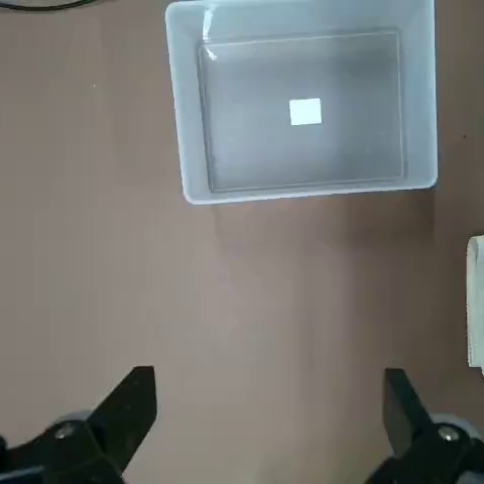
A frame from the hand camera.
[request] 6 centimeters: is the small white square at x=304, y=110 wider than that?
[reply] No
